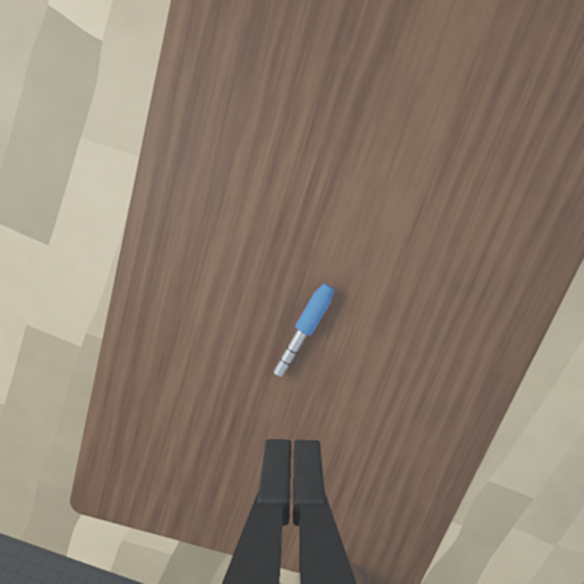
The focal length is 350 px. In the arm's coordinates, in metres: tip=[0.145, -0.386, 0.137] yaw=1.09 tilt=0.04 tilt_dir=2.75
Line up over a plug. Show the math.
Plug: at (306, 325)
Where the gripper would land: (295, 326)
Gap right in the picture ≈ 0.006 m
Gap up in the picture ≈ 0.004 m
Picture right, in the arm's axes = (cos(yaw), sin(yaw)) = (cos(1.09), sin(1.09)) = (0.462, 0.887)
Picture up, in the arm's axes = (-sin(yaw), cos(yaw)) = (-0.887, 0.462)
Move = gap right × picture right + gap up × picture up = 0.006 × (0.462, 0.887) + 0.004 × (-0.887, 0.462) = (-0.001, 0.007) m
Target = tip + move = (0.145, -0.386) + (-0.001, 0.007) = (0.144, -0.379) m
Distance to move = √((-0.001)² + 0.007²) = 0.007 m
Lined up before the move (within 0.02 m)? 0.007 < 0.02, so yes
